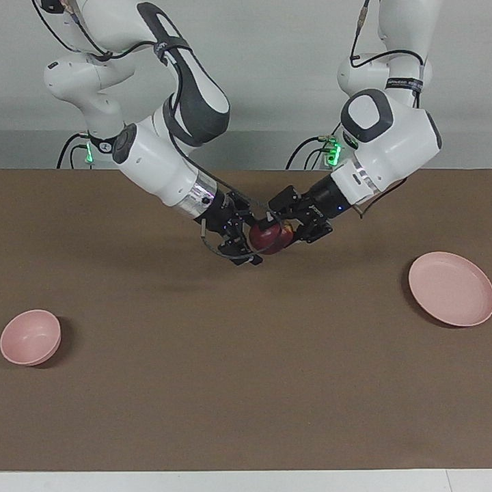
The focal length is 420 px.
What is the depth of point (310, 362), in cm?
89.8
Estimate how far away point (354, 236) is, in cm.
110.2
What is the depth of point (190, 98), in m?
0.664
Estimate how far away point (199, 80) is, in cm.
68.0
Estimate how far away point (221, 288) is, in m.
1.003
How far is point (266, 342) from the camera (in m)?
0.923
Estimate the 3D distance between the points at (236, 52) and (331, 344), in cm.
120.7
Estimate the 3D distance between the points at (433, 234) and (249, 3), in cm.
102.1
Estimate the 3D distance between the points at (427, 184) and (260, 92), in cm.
85.0
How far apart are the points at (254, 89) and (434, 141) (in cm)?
120.8
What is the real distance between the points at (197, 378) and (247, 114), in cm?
131.2
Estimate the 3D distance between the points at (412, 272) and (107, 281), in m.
0.738
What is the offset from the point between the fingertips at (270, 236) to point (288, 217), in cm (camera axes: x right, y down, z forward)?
2.9, -3.5, -5.6
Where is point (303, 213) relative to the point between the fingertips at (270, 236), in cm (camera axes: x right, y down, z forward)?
5.6, -4.2, -6.3
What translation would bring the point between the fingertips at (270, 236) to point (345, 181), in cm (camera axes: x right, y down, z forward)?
10.6, -8.7, -16.0
